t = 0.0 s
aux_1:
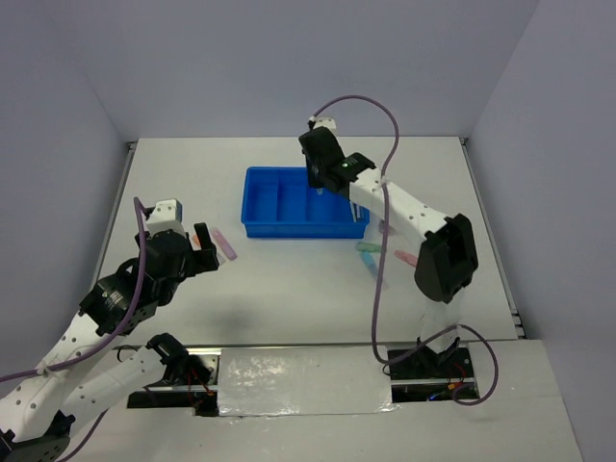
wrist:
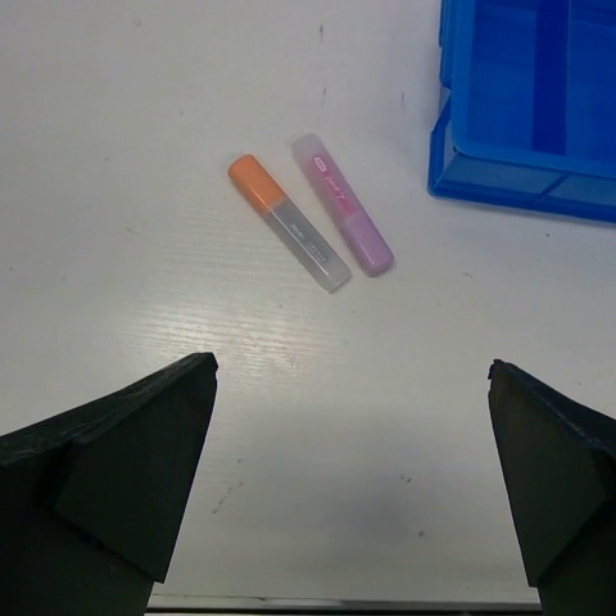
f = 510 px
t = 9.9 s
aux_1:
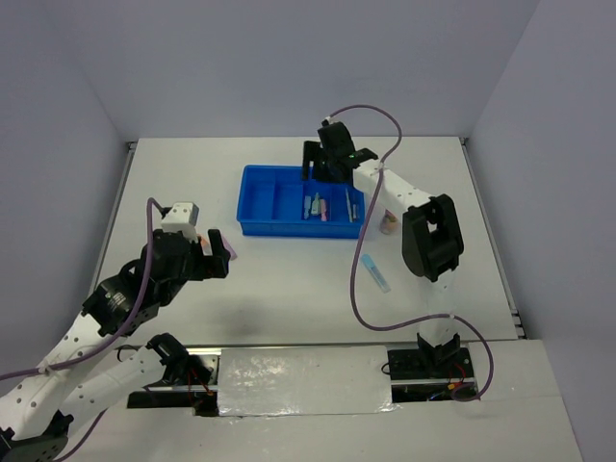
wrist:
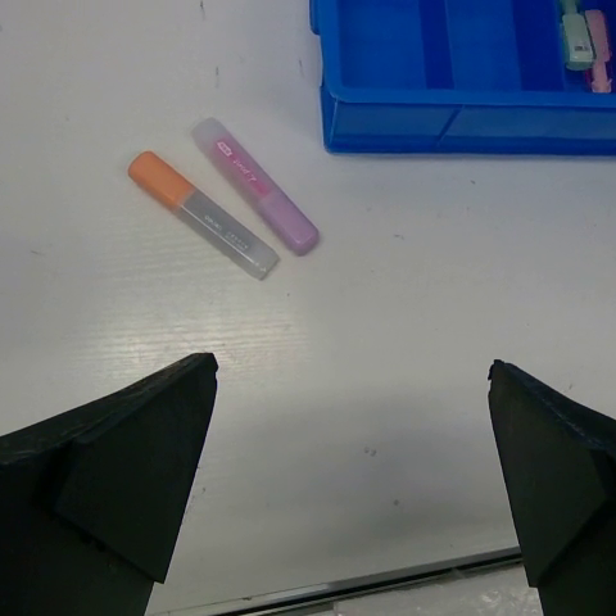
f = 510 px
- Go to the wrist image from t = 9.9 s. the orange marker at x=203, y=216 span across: 0.02 m.
